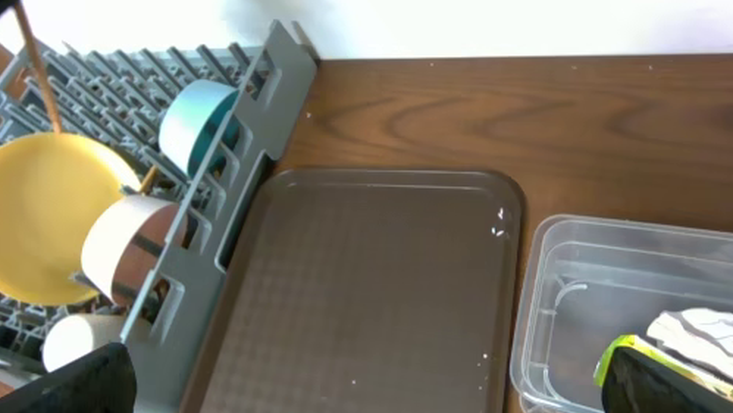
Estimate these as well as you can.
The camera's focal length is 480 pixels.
<question>Measure the point at (x=72, y=33) to the point at (x=688, y=168), straight line. [cm]</question>
<answer>88.4</answer>
<question>How far is the point at (x=688, y=168) from me, looking through this camera, in cm?</question>
<answer>43.3</answer>
<question>The point at (x=196, y=203) and the point at (x=729, y=291): distance, in cm?</question>
<answer>48.3</answer>
<question>Depth estimate for the point at (x=72, y=33), please. [cm]</question>
<answer>77.6</answer>
<question>How much farther than the point at (x=729, y=291) is the point at (x=357, y=81) from the camera, in cm?</question>
<answer>24.7</answer>
<question>For this image, is the point at (x=611, y=371) less than 20 centimeters away from the camera? (yes/no)</question>
<answer>yes</answer>
<question>Work out whether the point at (x=196, y=203) or the point at (x=570, y=363) is the more distant one.</question>
<answer>point at (x=196, y=203)</answer>
